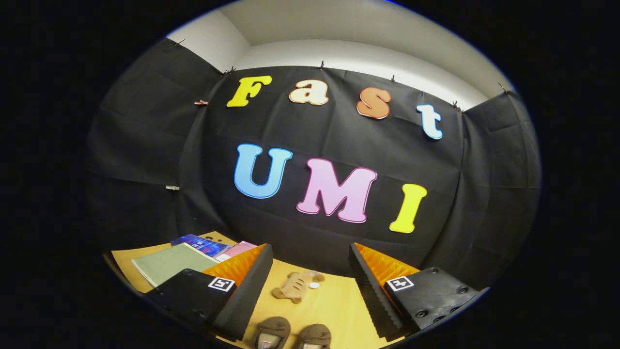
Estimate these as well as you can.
Quick one: depth of the blue glossy booklet at (201, 244)? Report lengths in mm. No need to be exact. Spell it out.
Answer:
Five hundred fifty-seven millimetres
Quick one: depth of the spot at pixel (271, 108)? Report lengths in mm. No need to be exact. Spell it out.
Answer:
Eight hundred sixty-two millimetres
Quick one: depth of the spot at pixel (283, 215)? Report lengths in mm. No need to be exact. Spell it out.
Answer:
Eight hundred eight millimetres
Quick one: depth of the pink sheet at (237, 249)? Report lengths in mm. No need to be exact. Spell it out.
Answer:
Five hundred eighty millimetres
Quick one: depth of the spot at pixel (388, 147)? Report lengths in mm. No need to be exact. Spell it out.
Answer:
Seven hundred sixty millimetres
Quick one: depth of the spot at pixel (393, 98)? Report lengths in mm. No need to be exact. Spell it out.
Answer:
Seven hundred seventy-one millimetres
